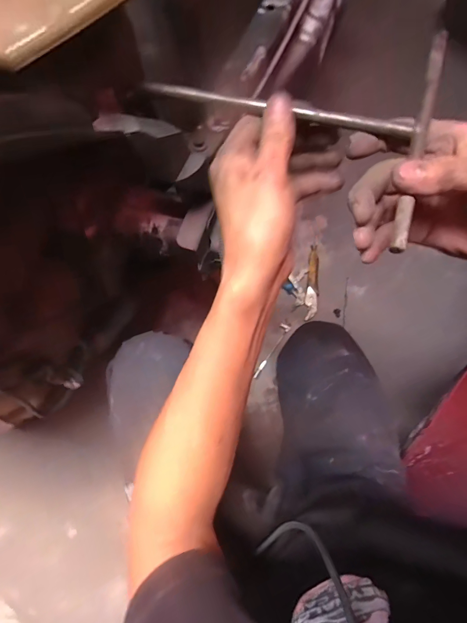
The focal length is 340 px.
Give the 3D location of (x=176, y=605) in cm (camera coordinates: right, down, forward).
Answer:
(-3.9, 20.0, 23.0)

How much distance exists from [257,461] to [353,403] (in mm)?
347

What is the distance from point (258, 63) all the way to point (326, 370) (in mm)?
477

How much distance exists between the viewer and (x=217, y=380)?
0.874ft

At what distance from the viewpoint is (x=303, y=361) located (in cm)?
64.2

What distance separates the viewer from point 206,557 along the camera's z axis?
0.825 feet

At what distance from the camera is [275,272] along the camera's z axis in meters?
0.246

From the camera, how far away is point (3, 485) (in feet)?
2.706

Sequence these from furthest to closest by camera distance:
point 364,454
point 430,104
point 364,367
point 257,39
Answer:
point 364,367 > point 364,454 > point 257,39 > point 430,104

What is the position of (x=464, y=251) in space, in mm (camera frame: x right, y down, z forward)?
(174, -46, 255)

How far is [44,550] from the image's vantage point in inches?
30.22

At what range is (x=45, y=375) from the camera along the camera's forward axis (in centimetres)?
48.8

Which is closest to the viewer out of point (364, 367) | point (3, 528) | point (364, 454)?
point (364, 454)

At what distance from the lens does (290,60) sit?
17.00 inches

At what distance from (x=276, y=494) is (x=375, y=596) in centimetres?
25.5

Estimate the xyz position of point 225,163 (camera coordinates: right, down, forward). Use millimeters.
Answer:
(-6, -107, 245)

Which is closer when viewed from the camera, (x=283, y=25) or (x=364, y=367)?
(x=283, y=25)

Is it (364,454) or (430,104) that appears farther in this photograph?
(364,454)

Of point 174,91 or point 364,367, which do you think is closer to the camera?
point 174,91

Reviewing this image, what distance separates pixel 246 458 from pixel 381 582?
0.584 metres

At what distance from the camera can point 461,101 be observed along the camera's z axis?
3.625 feet

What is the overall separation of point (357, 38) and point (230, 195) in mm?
2039

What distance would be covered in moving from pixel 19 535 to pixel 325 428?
2.492 feet
